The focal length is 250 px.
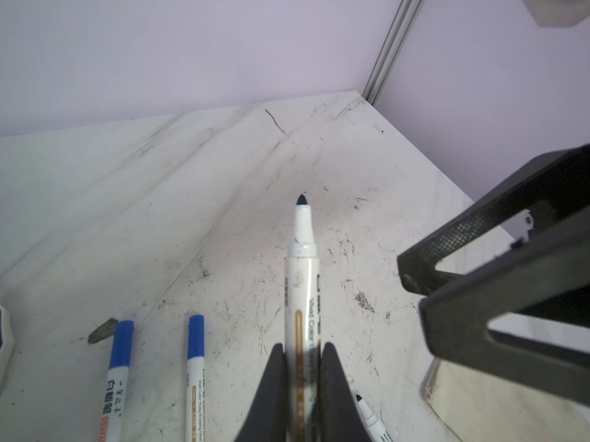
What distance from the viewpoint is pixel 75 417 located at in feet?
0.637

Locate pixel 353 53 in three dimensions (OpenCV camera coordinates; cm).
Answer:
(12.6, -33.7, 52.5)

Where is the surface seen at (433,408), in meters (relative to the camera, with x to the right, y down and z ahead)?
(0.140, 0.177, 0.247)

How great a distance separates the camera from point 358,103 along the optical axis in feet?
1.878

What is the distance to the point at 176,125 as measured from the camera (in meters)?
0.387

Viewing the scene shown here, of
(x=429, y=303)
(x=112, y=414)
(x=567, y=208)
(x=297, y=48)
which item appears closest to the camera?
(x=429, y=303)

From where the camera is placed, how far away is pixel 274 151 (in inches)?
16.13

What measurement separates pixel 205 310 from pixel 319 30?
0.467m

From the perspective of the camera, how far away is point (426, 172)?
0.485m

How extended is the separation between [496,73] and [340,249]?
42.9 centimetres

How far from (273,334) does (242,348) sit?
3.2cm

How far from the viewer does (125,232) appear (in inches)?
10.98

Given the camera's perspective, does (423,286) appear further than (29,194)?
No

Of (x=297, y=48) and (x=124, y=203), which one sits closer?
(x=124, y=203)

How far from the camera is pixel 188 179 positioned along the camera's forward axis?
338 millimetres

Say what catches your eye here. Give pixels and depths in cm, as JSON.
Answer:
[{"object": "uncapped black-tipped pen", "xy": [301, 276], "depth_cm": 9.0}]

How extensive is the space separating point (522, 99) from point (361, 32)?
0.319m

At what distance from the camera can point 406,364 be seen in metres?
0.269
